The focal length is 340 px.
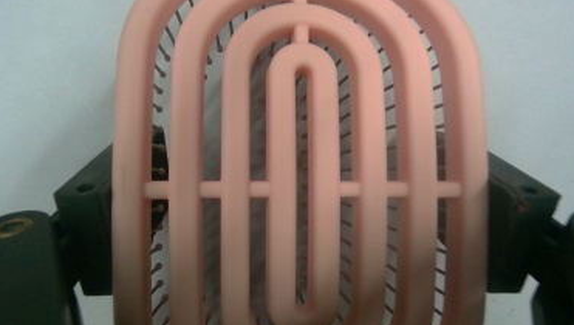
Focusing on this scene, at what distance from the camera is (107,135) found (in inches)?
3.95

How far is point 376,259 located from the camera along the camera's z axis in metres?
0.067

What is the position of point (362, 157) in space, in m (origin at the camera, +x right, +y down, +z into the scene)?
(0.015, -0.001, 0.068)

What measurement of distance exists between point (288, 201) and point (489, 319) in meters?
0.084

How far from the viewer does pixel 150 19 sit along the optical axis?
0.219 ft

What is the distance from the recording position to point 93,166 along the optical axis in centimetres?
7.6

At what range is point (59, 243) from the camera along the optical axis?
0.064 metres

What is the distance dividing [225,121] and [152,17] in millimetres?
26

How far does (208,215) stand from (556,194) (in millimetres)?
81

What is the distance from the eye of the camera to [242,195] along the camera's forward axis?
6.4cm

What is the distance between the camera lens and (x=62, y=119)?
0.100 m

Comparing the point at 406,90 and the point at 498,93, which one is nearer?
the point at 406,90

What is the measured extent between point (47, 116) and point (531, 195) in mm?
127

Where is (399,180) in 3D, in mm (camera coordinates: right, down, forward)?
(23, 4, 70)

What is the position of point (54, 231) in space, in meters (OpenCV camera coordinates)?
(-0.046, 0.014, 0.065)

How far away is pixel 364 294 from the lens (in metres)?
0.066

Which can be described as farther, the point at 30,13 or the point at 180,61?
the point at 30,13

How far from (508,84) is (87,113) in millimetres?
131

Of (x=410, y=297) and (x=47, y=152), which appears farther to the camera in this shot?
(x=47, y=152)

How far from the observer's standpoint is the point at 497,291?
0.073 meters

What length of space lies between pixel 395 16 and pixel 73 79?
9.3cm
